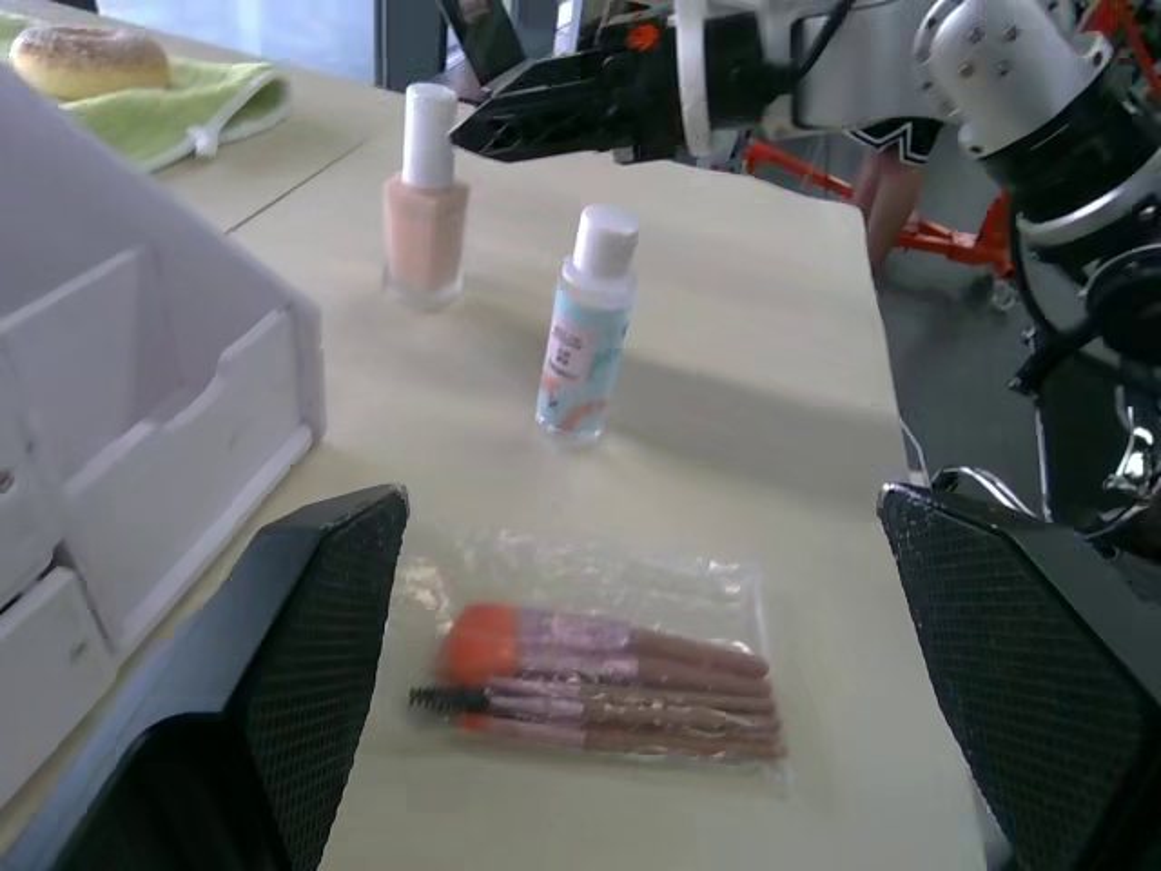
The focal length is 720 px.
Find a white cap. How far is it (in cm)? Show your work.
Location: (429, 158)
Endpoints: (405, 135), (449, 137)
Apparent size = sqrt((449 - 405)^2 + (137 - 135)^2) = 44 px
Physical size ≈ 2.1 cm
Depth = focal length * physical size / apparent size = 720 * 2.1 / 44 = 34.4 cm
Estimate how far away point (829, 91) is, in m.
0.298
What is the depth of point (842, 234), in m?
0.569
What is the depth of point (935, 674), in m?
0.086
